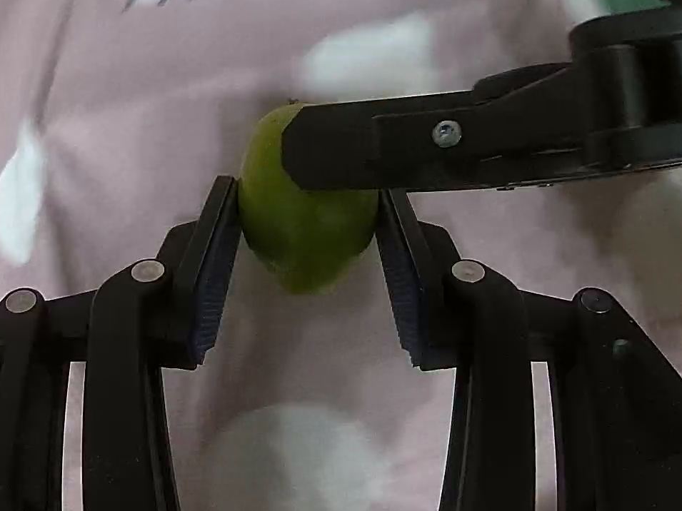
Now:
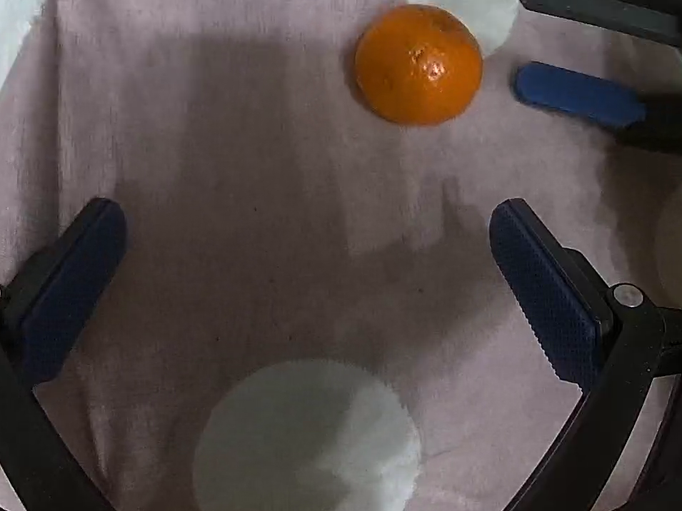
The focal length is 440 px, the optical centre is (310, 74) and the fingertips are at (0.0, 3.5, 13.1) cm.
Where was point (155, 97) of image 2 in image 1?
[139, 240]
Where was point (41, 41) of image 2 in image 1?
[49, 216]
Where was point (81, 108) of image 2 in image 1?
[88, 261]
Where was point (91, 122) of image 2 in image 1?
[98, 270]
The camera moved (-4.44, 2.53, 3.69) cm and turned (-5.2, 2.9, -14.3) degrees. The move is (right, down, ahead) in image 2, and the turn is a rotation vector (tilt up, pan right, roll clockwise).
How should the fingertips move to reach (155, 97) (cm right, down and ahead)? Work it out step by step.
Match in image 1: (139, 240)
Lens distortion: too large to triangulate
Depth by eye ≈ 12.9 cm
Right of the camera ≈ -4.8 cm
Down from the camera ≈ 0.7 cm
Offset = (right, down, depth) - fingertips = (-4.8, 0.7, 12.9) - (0.0, 3.5, 13.1) = (-4.8, -2.8, -0.2) cm
Between the fingers? no
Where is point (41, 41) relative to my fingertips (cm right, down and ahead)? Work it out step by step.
Match in image 1: (49, 216)
Lens distortion: too large to triangulate
Depth by eye ≈ 11.2 cm
Right of the camera ≈ -7.9 cm
Down from the camera ≈ -1.0 cm
Offset = (right, down, depth) - fingertips = (-7.9, -1.0, 11.2) - (0.0, 3.5, 13.1) = (-7.9, -4.5, -1.9) cm
Between the fingers? no
